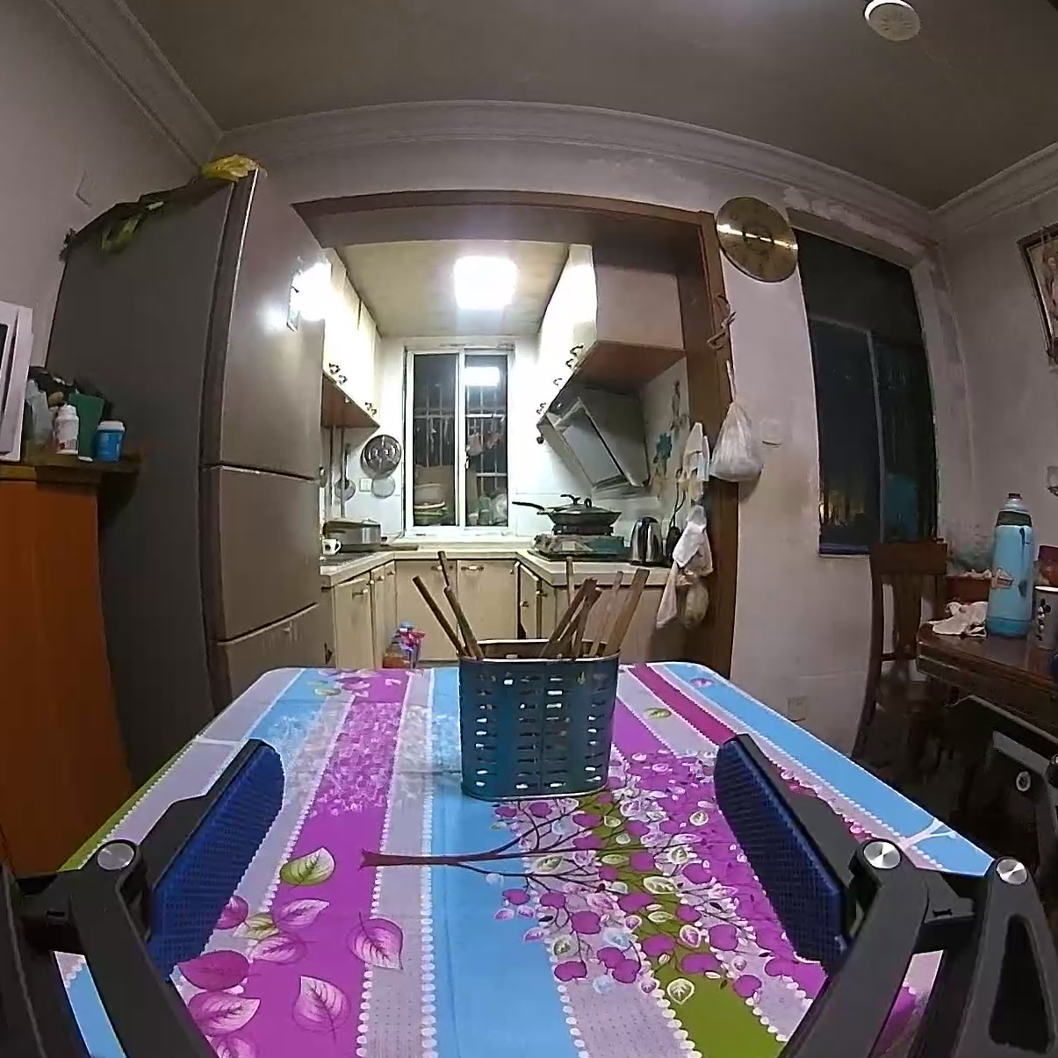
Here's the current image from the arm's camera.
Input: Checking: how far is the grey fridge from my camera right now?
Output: 0.909 metres
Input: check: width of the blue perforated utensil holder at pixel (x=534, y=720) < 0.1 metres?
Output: no
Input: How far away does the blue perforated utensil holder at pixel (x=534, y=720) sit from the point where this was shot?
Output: 0.481 metres
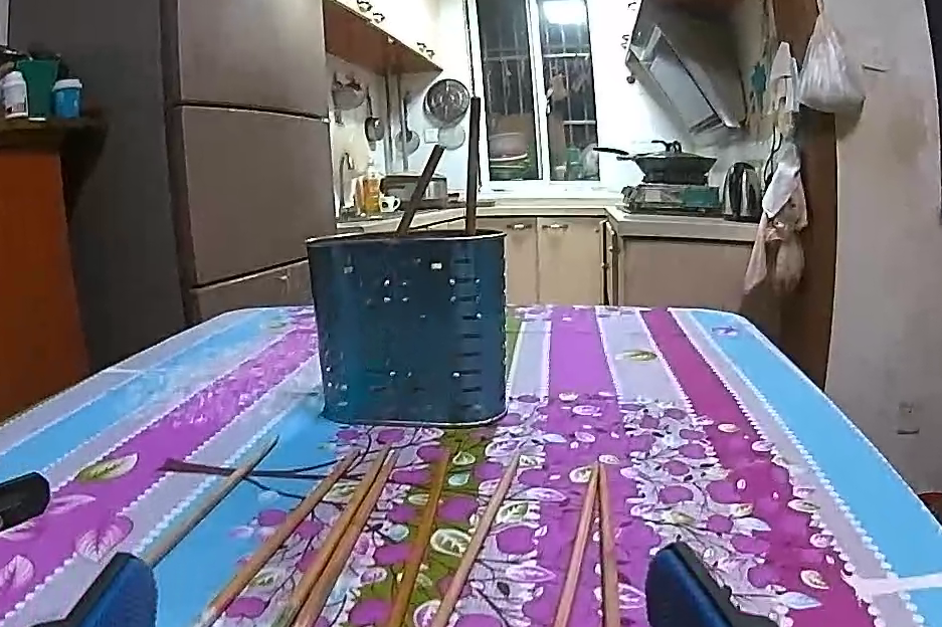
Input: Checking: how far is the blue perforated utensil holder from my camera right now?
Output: 0.443 metres
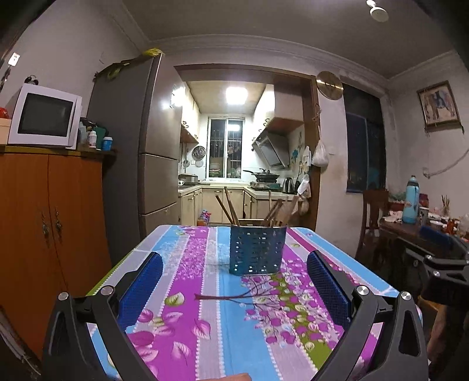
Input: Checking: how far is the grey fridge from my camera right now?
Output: 0.872 metres
